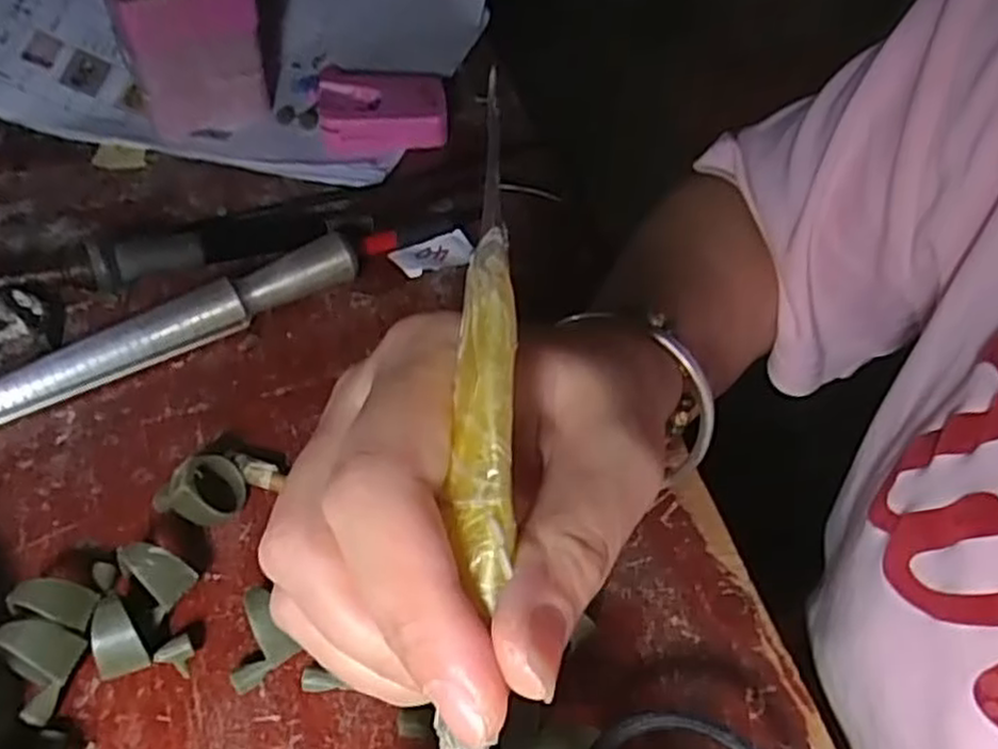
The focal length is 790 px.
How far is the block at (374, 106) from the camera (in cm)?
45.4
